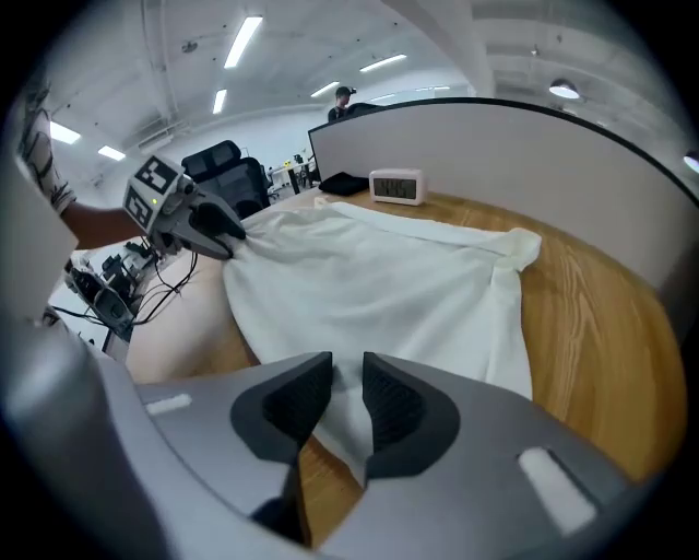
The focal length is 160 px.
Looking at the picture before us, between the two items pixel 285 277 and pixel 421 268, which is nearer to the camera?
pixel 421 268

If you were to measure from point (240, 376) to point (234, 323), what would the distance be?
5.94 inches

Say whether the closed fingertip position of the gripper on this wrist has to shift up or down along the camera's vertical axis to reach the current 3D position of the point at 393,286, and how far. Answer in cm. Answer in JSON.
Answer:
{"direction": "up", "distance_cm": 4.1}

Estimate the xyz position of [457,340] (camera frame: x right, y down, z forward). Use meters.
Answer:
(0.088, 0.055, 0.115)

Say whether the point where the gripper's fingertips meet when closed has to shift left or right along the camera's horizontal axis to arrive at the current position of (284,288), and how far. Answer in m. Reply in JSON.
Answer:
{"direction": "left", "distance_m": 0.061}

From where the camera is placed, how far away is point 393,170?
13.67 inches

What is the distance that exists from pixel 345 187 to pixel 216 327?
49.1 cm

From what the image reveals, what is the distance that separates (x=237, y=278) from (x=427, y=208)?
38.6 cm

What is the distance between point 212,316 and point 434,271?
0.289 meters

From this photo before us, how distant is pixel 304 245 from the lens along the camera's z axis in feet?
0.745

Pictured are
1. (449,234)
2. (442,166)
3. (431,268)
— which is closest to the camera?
(431,268)

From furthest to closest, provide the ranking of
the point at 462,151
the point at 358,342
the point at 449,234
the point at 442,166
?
the point at 442,166, the point at 462,151, the point at 449,234, the point at 358,342

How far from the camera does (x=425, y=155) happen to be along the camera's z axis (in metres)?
0.366

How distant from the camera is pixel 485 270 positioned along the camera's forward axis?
0.155 metres

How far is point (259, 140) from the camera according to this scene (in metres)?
4.084

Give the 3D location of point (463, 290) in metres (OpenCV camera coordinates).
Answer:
(0.107, 0.016, 0.136)

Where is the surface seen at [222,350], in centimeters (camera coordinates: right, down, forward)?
(-14.6, 8.9, 15.3)

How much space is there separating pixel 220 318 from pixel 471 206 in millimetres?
532

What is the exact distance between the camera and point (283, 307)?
15.2cm

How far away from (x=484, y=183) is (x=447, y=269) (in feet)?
1.139

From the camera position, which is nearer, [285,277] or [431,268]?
[431,268]

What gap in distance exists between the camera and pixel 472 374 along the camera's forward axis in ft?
0.323

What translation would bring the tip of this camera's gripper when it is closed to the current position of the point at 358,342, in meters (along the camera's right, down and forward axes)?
(0.015, 0.003, 0.020)

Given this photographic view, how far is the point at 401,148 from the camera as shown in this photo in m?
0.396

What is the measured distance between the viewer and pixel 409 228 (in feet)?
0.794

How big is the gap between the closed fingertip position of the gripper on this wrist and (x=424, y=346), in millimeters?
67

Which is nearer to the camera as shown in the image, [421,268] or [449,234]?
[421,268]
